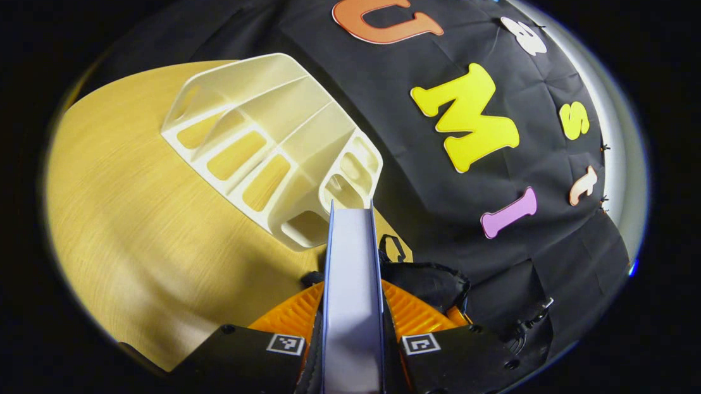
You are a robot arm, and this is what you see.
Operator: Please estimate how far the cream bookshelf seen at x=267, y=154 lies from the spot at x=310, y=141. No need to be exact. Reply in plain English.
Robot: It's about 102 millimetres.
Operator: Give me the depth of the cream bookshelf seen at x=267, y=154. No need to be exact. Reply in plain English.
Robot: 420 millimetres or so.
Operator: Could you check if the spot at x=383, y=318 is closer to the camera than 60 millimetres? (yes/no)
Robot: no
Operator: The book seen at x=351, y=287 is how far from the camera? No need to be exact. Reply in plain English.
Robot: 108 millimetres or so.
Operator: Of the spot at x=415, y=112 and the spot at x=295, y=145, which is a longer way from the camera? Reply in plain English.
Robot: The spot at x=415, y=112 is deeper.
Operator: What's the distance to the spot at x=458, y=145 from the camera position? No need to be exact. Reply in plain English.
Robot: About 565 millimetres from the camera.
